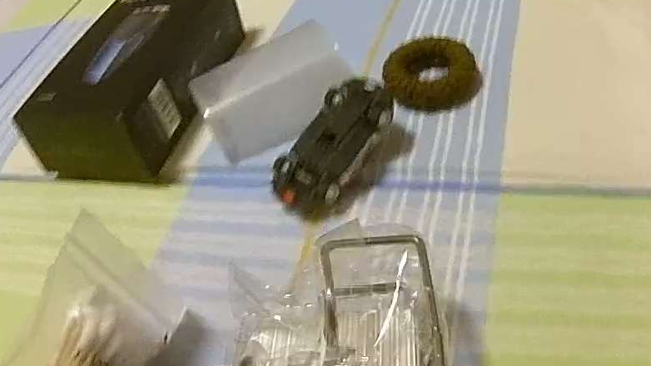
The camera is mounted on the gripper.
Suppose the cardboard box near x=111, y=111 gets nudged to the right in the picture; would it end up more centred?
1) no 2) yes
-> 2
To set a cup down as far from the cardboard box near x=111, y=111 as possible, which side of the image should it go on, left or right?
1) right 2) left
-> 1
